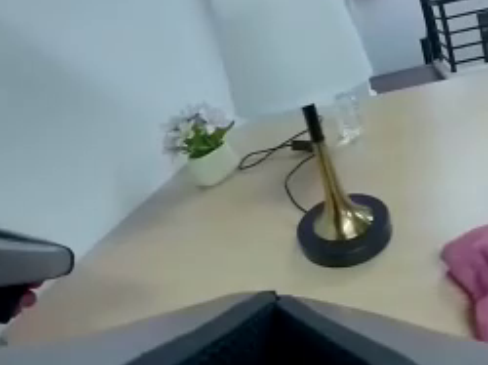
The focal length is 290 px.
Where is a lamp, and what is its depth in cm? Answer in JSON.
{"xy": [291, 47], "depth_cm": 24.5}
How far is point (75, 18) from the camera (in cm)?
66.2
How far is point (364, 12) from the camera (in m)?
5.389
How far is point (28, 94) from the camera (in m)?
0.540
